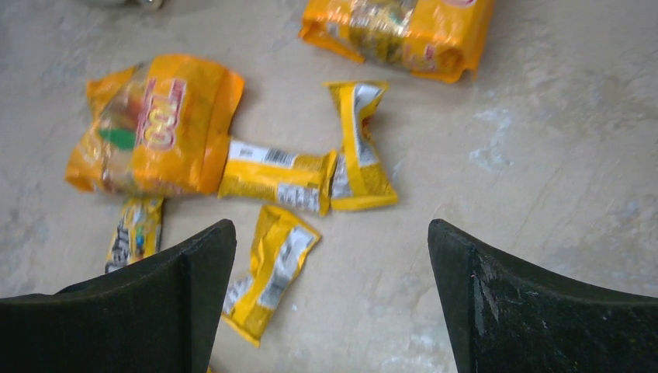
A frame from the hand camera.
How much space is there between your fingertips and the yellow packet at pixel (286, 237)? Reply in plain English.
Measured at the fingertips, my distance to the yellow packet at pixel (286, 237) is 17.4 cm.

